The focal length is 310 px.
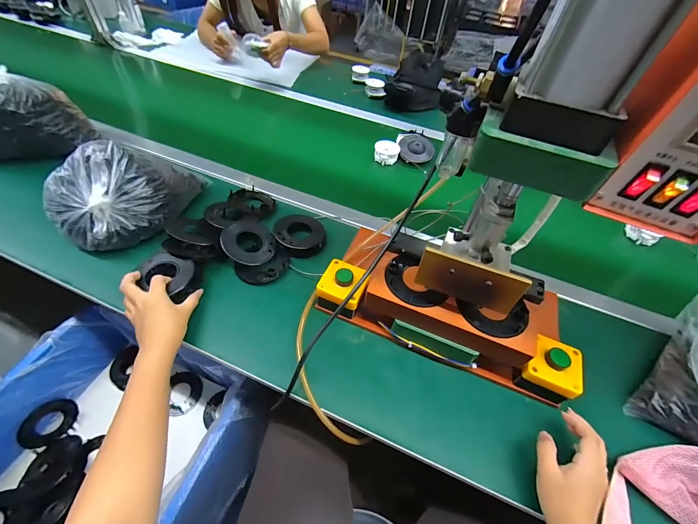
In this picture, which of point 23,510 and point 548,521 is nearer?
point 548,521

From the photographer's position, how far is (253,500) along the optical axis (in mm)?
498

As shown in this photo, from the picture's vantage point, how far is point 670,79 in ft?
0.66

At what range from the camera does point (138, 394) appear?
36.3cm

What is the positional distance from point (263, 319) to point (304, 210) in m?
0.26

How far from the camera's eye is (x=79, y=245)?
20.68 inches

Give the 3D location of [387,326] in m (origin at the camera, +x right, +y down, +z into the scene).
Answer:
(0.060, 0.100, 0.483)

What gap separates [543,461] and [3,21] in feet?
7.23

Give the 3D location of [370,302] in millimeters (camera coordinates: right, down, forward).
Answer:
(31, 60, 461)

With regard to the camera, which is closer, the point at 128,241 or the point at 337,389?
the point at 337,389

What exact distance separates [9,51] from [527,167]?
204.0cm

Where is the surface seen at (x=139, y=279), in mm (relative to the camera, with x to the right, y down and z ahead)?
(-323, 28, 477)

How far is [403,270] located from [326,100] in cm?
82.8

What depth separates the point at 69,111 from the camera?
2.208ft

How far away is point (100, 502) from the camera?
29.2 centimetres

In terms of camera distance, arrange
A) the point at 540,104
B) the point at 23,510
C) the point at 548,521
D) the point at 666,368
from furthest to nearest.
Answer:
the point at 23,510, the point at 666,368, the point at 548,521, the point at 540,104

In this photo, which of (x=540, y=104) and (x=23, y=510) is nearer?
(x=540, y=104)

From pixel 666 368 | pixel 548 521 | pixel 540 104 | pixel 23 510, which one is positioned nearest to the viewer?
pixel 540 104

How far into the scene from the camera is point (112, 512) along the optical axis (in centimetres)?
28.6

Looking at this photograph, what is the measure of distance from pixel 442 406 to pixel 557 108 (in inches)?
14.79

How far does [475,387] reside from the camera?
1.458 ft

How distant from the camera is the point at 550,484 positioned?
351 mm

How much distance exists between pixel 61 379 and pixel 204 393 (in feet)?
0.92
